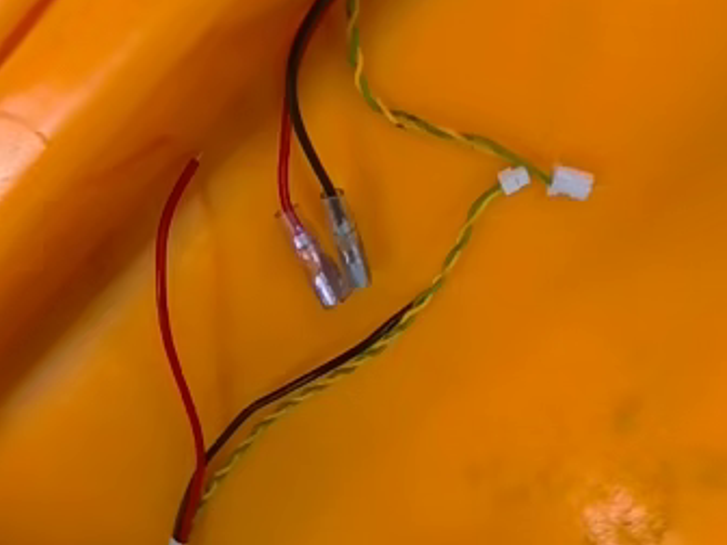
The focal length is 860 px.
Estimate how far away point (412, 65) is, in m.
0.166
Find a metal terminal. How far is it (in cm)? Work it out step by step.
Pixel: (342, 234)
Opposite edges: (333, 198), (362, 286)
Apparent size = sqrt((362 - 333)**2 + (286 - 198)**2) = 93 px
Physical size ~ 2.0 cm
Depth = focal length * physical size / apparent size = 860 * 2.0 / 93 = 18.5 cm
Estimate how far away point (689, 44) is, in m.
0.164
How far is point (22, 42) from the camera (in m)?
0.102
